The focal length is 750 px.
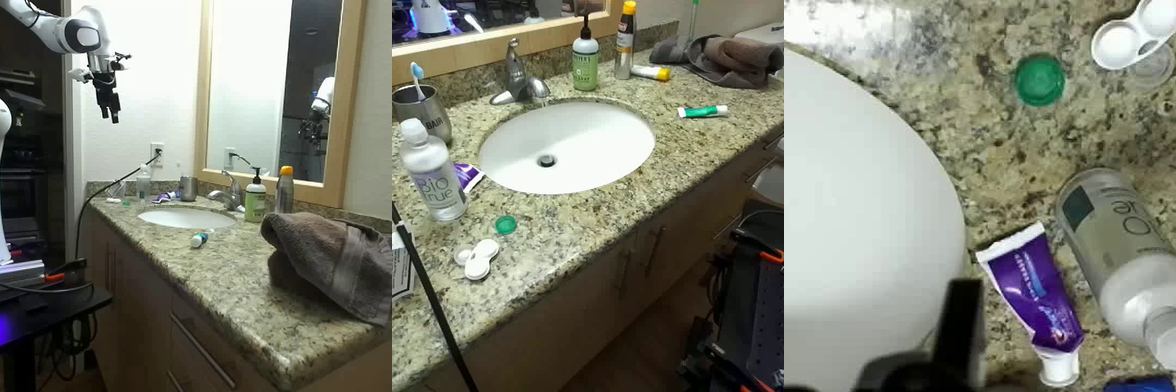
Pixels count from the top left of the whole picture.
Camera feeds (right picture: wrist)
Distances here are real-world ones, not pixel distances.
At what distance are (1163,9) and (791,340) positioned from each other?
379 mm

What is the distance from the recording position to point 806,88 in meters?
0.48

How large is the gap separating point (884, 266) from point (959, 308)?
432 mm

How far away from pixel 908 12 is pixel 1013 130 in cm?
10.5

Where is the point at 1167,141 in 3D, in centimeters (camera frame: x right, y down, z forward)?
(13.5, -3.9, 53.5)

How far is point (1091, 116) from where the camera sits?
514 millimetres

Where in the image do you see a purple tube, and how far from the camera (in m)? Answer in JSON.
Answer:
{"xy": [1035, 297], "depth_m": 0.566}

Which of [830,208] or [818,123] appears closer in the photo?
[818,123]

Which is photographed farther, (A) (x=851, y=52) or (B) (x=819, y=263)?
(B) (x=819, y=263)

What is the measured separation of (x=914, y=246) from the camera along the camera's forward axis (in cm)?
55.8

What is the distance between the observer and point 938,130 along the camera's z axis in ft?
1.64

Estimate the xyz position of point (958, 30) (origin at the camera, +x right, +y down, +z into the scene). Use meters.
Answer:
(-0.012, -0.101, 0.466)

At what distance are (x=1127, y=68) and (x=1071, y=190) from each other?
95 millimetres

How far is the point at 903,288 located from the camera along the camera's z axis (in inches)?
22.75

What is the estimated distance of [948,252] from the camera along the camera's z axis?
0.56 m

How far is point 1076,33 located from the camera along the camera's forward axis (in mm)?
480

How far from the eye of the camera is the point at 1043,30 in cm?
47.5

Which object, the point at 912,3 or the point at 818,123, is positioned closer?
the point at 912,3
